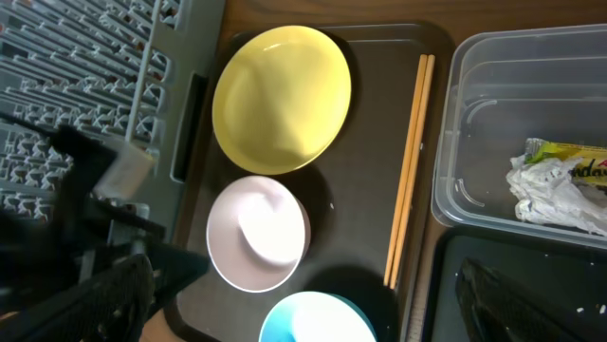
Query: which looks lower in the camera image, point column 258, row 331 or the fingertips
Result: Point column 258, row 331 is lower in the camera image.
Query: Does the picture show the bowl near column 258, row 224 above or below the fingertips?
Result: In the picture, the bowl near column 258, row 224 is above the fingertips.
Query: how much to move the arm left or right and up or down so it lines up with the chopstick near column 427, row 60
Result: Move 131 mm to the right and 42 mm up.
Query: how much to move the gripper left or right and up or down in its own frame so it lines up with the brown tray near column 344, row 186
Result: To line the gripper up with the brown tray near column 344, row 186 in its own frame, it should move 47 mm to the right and 86 mm down.
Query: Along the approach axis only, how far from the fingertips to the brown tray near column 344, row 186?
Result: I'd say 229 mm.
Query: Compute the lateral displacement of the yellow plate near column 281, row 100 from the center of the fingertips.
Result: Roughly 27 mm to the left for the yellow plate near column 281, row 100.
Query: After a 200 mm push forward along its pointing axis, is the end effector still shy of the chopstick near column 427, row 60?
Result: Yes.
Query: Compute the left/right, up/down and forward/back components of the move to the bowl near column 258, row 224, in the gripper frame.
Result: In the end effector's frame, the offset from the fingertips to the bowl near column 258, row 224 is 52 mm to the left, 141 mm down and 235 mm forward.
